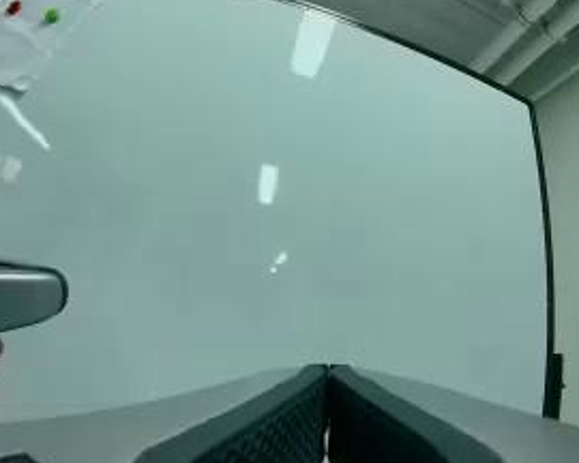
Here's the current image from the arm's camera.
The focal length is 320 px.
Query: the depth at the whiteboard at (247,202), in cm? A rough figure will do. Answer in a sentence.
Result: The distance between the lens and the whiteboard at (247,202) is 42 centimetres.
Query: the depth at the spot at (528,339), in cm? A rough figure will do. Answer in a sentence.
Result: The distance between the lens and the spot at (528,339) is 45 centimetres.
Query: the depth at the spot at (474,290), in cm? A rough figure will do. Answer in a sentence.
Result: The distance between the lens and the spot at (474,290) is 46 centimetres.
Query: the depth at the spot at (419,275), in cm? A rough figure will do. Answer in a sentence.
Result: The distance between the lens and the spot at (419,275) is 45 centimetres.
